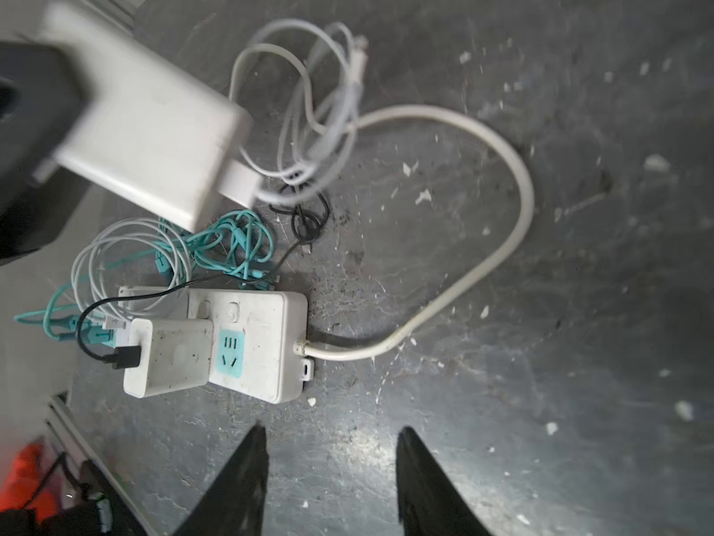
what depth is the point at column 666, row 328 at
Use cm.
about 14.8 cm
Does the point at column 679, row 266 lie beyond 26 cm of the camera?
no
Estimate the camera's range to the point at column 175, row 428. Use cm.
about 32.4 cm
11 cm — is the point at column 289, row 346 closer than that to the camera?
no
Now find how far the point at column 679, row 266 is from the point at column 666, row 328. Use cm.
about 2.7 cm
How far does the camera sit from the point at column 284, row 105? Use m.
about 0.292 m
